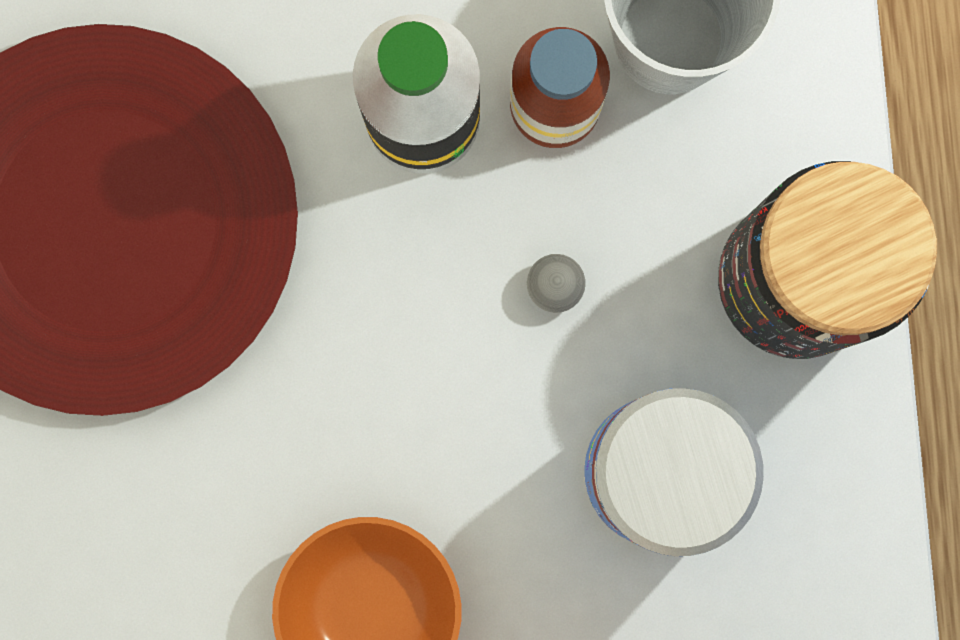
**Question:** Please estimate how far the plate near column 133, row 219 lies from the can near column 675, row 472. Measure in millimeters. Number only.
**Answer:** 306

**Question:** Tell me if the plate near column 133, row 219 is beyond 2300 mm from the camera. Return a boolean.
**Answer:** false

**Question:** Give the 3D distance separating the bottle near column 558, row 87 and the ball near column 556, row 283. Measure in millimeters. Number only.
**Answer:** 110

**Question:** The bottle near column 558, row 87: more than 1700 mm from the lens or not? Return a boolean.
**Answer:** false

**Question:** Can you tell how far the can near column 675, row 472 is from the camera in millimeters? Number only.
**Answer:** 870

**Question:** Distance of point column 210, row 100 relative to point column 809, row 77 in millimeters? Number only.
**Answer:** 300

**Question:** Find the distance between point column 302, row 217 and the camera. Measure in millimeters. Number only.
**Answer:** 990

